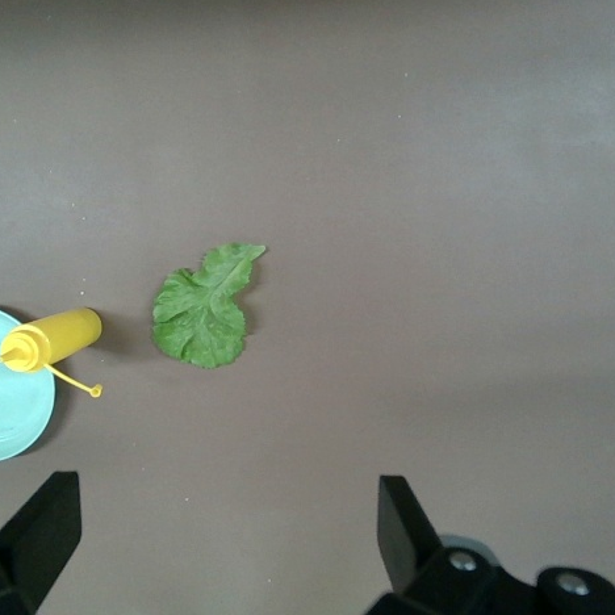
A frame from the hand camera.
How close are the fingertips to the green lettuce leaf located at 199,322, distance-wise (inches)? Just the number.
17.4
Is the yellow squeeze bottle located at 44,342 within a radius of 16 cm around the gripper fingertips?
Nope.
